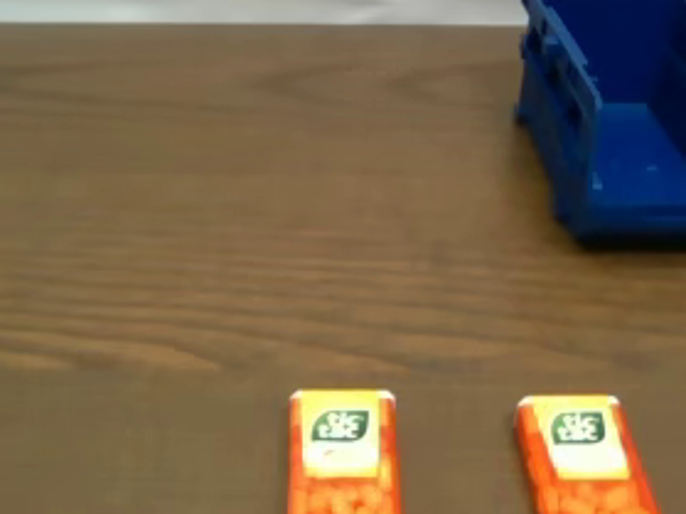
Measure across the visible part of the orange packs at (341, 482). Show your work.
True size ≈ 3.7 cm
Edges: (288, 482), (399, 482)
Size in the image = 399 − 288 = 111 px
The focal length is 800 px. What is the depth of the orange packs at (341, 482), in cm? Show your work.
Distance from the camera = focal length × true size / size in the image = 800 × 3.7 / 111 = 26.7 cm
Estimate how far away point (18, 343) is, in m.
0.340
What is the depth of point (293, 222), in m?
0.410
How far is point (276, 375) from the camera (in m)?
0.324
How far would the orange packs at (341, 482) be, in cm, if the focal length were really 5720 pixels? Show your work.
Distance from the camera = focal length × true size / size in the image = 5720 × 3.7 / 111 = 190.7 cm
